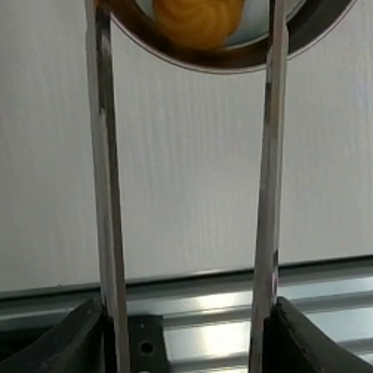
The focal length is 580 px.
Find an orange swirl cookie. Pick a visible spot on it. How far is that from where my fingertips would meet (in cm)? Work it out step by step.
Where the fingertips would meet: at (186, 312), depth ≈ 14.9 cm
Orange swirl cookie: at (197, 11), depth ≈ 25.9 cm
Ahead = object depth − fingertip depth = 25.9 − 14.9 = 11.0 cm
Right of the fingertips ≈ 0.6 cm
Down from the fingertips ≈ -12.1 cm
Total distance = √(ahead² + right² + down²) = √(11.0² + 0.6² + (-12.1)²) = 16.4 cm
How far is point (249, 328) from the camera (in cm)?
33.1
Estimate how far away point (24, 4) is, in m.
0.276
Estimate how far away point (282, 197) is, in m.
0.307
